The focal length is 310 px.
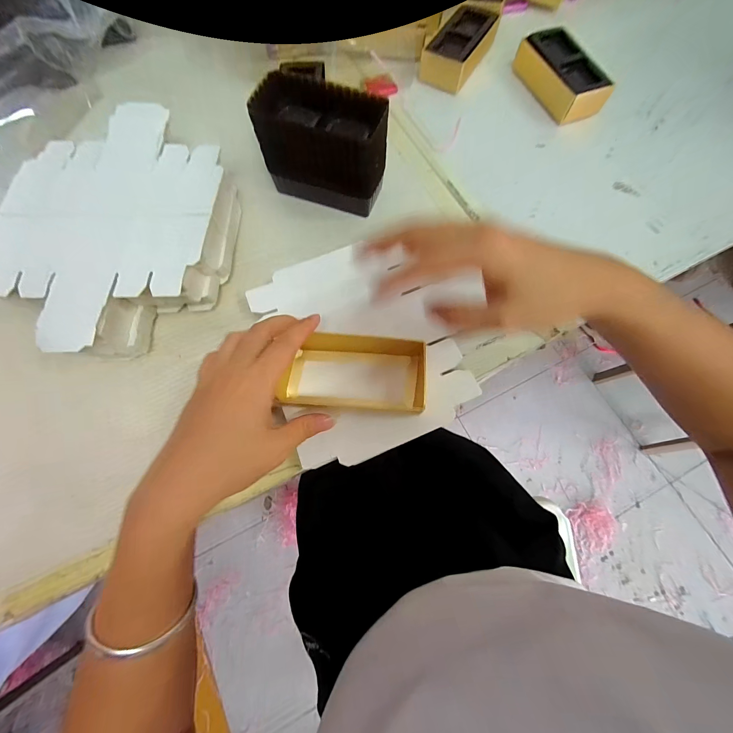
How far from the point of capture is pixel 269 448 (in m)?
0.20

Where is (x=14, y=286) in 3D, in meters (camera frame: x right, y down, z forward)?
(-0.293, -0.066, 0.261)

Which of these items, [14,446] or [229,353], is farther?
[14,446]

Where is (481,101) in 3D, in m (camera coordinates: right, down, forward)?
(0.141, -0.326, 0.384)

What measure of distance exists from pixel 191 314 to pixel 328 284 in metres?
0.13

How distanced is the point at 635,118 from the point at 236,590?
4.049ft

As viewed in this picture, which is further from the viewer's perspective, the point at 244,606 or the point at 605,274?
the point at 244,606

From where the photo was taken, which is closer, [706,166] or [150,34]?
[706,166]

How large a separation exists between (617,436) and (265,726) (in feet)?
4.04

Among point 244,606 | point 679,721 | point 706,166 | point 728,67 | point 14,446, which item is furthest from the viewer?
point 244,606

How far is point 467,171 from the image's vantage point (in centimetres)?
35.2

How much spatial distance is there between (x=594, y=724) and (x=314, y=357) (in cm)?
28.0

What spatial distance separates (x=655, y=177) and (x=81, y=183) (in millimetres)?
594

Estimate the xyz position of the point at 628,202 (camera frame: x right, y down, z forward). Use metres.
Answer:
(0.291, -0.182, 0.347)

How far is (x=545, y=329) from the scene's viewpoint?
0.954 feet

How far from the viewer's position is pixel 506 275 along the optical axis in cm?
17.1

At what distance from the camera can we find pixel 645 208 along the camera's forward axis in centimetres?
34.1

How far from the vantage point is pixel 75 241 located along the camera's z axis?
0.27 metres

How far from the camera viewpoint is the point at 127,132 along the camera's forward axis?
308 millimetres

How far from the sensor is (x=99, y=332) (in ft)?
0.81

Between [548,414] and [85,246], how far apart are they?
1.14 meters

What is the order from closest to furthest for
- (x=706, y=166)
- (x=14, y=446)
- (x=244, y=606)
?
(x=14, y=446) < (x=706, y=166) < (x=244, y=606)

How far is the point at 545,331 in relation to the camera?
29.1cm
